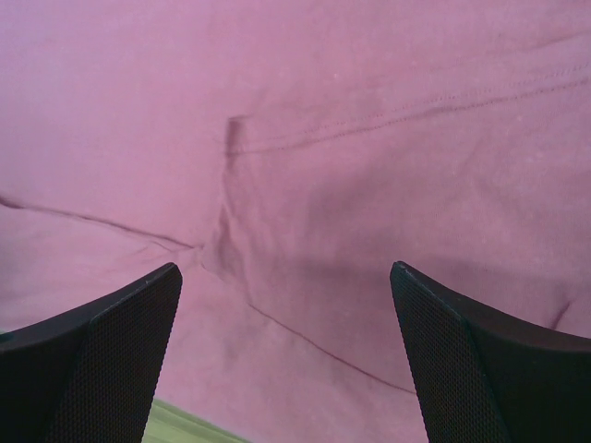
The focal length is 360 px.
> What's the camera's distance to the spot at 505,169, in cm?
17.4 centimeters
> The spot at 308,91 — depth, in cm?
21.1 centimeters
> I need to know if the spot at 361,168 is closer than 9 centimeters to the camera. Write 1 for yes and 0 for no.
0
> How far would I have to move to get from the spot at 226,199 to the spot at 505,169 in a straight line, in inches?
6.3 inches
